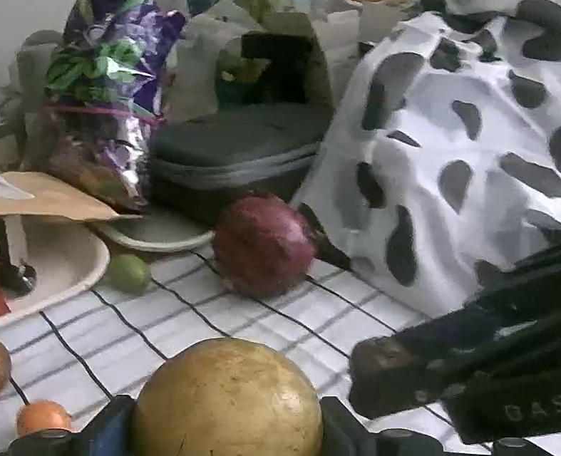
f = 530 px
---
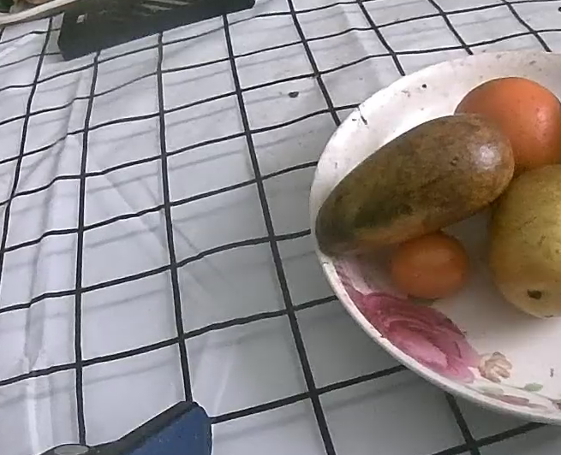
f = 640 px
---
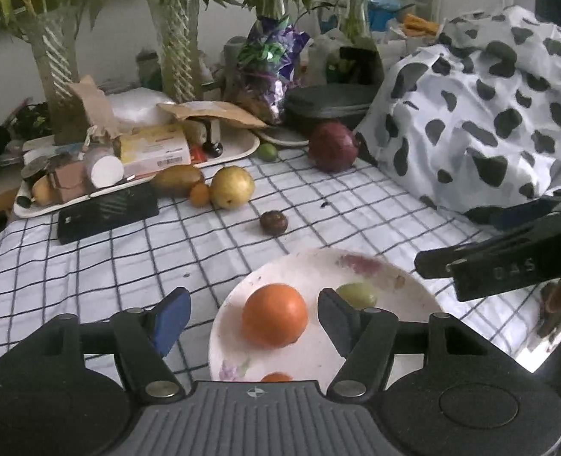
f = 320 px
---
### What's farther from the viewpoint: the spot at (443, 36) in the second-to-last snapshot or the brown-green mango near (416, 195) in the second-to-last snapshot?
The spot at (443, 36) in the second-to-last snapshot

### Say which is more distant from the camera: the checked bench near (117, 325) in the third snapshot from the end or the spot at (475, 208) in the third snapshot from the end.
The spot at (475, 208) in the third snapshot from the end

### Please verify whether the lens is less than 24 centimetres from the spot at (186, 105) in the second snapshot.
No

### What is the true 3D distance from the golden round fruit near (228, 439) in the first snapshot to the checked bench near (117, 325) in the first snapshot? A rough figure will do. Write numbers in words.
Twenty-seven centimetres

